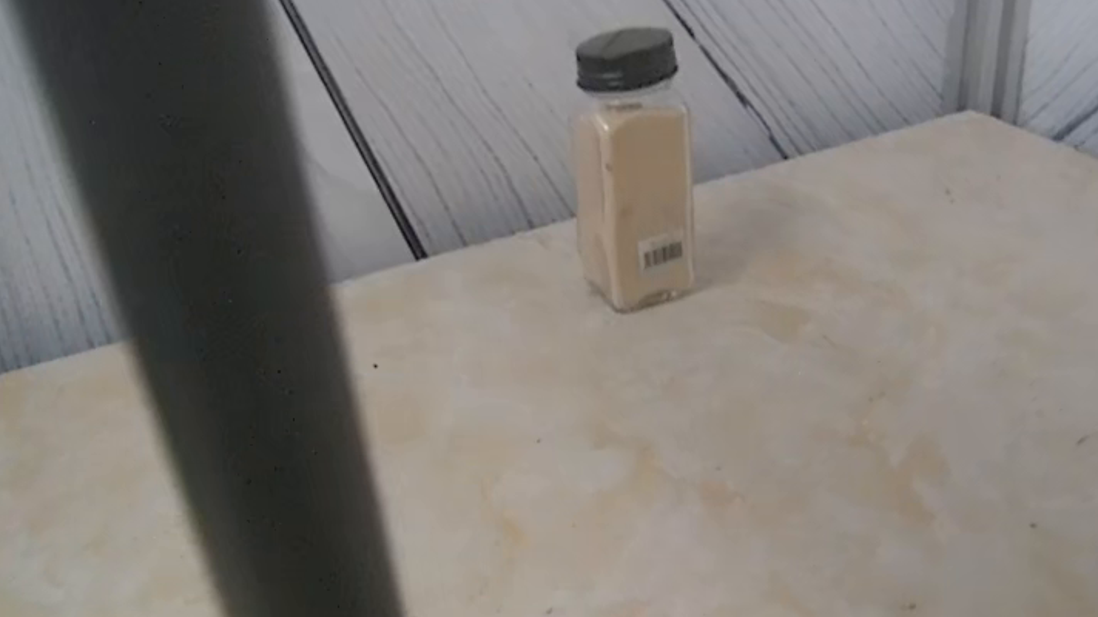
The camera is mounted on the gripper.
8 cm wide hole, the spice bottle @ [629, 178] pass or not yes
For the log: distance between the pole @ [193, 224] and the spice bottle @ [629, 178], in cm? 40.6 cm
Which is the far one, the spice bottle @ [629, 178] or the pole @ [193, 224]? the spice bottle
